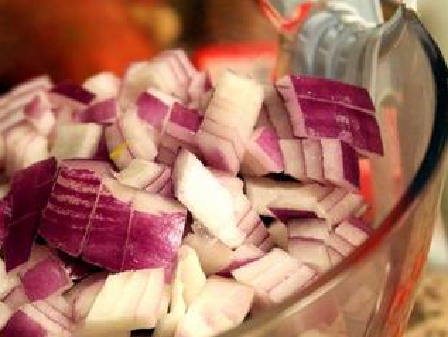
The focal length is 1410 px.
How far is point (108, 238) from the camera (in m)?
0.226
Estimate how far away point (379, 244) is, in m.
0.198
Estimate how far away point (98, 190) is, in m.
0.231
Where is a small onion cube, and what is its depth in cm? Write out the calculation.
Pixel: (207, 203)
Edges: (178, 155), (238, 245)
Size in pixels = √((238 - 178)² + (245 - 155)²) = 108 px
Real size ≈ 1.8 cm
Distance = focal length · real size / size in pixels = 1410 · 1.8 / 108 = 23.5 cm
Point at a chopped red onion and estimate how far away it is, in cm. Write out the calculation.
Pixel: (27, 210)
Edges: (7, 271), (41, 162)
Size in pixels = √((41 - 7)² + (271 - 162)²) = 114 px
Real size ≈ 2.0 cm
Distance = focal length · real size / size in pixels = 1410 · 2.0 / 114 = 24.7 cm
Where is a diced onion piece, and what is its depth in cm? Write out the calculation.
Pixel: (331, 113)
Edges: (277, 88), (382, 140)
Size in pixels = √((382 - 277)² + (140 - 88)²) = 117 px
Real size ≈ 2.0 cm
Distance = focal length · real size / size in pixels = 1410 · 2.0 / 117 = 24.1 cm
